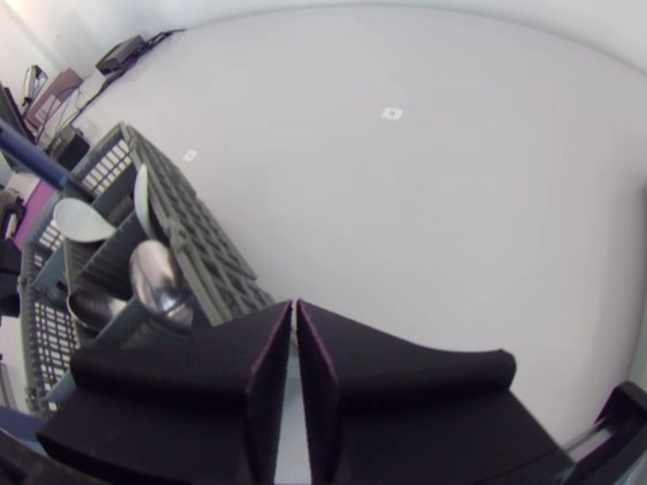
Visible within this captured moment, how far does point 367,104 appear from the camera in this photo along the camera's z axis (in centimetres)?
28.2

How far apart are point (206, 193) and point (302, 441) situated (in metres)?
0.24

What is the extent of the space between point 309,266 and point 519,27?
43.0 cm

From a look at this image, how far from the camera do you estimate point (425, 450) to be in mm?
35

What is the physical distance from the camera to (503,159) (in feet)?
0.70

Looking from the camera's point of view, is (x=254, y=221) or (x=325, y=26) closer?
(x=254, y=221)

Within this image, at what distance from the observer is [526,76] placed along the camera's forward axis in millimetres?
243

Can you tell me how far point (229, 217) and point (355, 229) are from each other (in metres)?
0.12

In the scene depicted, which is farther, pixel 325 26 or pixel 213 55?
pixel 213 55

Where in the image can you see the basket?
[81,256]

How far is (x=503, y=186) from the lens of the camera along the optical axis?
0.20 m

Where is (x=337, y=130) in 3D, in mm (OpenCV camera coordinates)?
(15, -106, 278)

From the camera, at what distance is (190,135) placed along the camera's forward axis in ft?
1.15

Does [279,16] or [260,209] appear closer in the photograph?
[260,209]

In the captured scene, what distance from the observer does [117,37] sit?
78.6cm

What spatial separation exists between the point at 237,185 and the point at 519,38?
402 millimetres

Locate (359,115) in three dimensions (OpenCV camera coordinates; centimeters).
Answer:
(3.6, -12.3, 27.8)

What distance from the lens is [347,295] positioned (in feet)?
0.68
